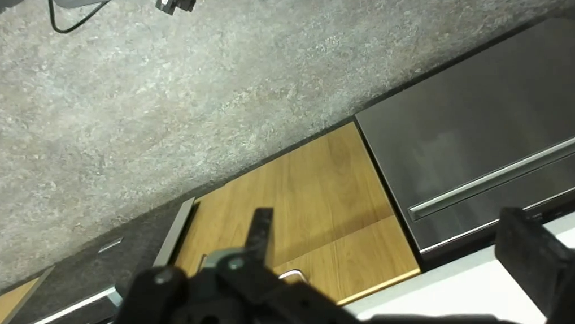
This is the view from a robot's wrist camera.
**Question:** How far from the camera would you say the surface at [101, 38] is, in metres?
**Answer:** 1.274 metres.

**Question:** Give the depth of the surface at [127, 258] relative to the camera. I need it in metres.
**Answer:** 1.078 metres.

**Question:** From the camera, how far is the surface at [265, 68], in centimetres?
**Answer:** 130.1 centimetres.

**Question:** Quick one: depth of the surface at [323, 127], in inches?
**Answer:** 54.0 inches.

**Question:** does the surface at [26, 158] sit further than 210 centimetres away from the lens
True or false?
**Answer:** False.

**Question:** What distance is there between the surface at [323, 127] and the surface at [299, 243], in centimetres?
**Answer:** 63.8 centimetres.

